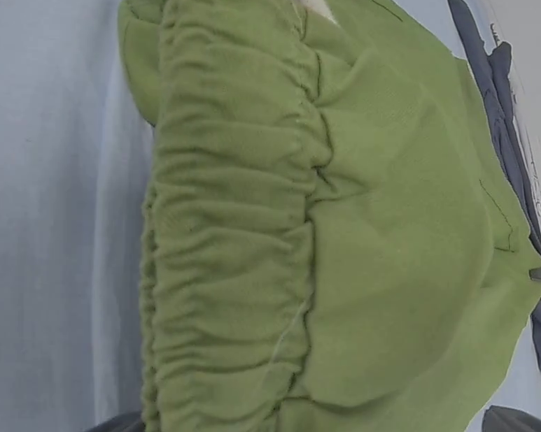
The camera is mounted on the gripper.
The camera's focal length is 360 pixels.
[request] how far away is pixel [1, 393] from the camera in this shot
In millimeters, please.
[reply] 73 millimeters.
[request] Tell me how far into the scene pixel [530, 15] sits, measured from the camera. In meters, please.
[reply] 0.874 meters.
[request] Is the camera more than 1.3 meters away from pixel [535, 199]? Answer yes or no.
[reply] No.
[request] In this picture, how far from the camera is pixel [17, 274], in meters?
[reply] 0.085 meters.
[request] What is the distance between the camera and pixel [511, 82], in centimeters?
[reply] 90.2 centimeters.
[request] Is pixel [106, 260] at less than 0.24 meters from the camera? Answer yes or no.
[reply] Yes.
